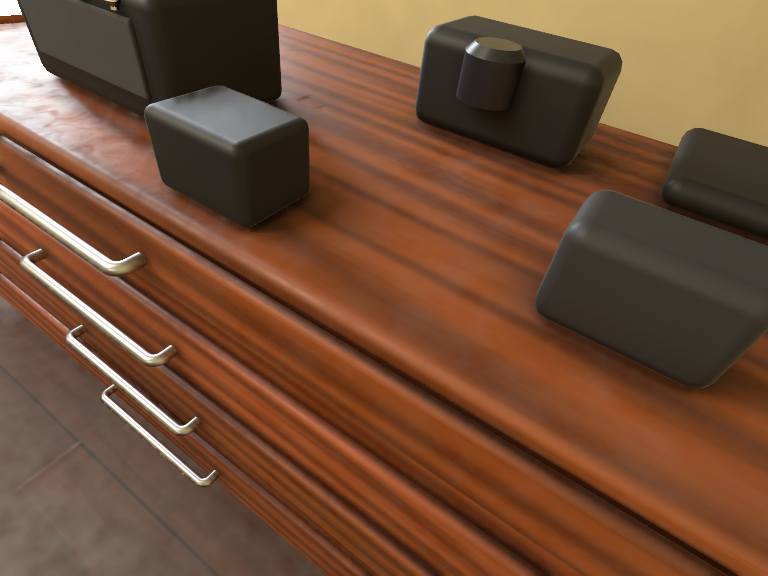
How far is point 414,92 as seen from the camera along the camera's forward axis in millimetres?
696

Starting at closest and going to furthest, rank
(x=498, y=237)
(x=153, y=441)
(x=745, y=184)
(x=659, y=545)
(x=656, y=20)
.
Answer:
(x=659, y=545)
(x=498, y=237)
(x=745, y=184)
(x=153, y=441)
(x=656, y=20)

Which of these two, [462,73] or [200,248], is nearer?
[200,248]

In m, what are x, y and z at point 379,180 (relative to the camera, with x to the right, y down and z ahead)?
(-0.005, -0.117, 0.483)

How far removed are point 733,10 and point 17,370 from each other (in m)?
2.05

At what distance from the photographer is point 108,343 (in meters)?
0.75

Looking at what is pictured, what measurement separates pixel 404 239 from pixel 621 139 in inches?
17.01

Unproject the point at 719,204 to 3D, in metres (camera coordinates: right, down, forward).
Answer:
(0.355, -0.088, 0.468)

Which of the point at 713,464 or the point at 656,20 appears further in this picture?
the point at 656,20

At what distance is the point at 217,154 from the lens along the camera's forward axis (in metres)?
0.35

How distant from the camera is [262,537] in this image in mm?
912

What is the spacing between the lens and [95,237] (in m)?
0.51

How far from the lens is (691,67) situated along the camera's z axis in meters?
1.23

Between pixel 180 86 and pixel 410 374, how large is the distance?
1.322 ft

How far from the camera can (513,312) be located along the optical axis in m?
0.35

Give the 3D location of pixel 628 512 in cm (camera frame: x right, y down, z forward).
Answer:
(15.6, 14.3, 28.3)

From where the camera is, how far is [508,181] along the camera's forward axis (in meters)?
0.51

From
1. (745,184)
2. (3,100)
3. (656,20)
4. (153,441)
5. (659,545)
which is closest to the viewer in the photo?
(659,545)

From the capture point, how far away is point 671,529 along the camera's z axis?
0.828 ft

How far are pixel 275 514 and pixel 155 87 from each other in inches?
25.34

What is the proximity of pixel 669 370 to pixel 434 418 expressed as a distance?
0.16 metres

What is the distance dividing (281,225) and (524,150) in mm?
316

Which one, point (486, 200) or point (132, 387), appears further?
point (132, 387)
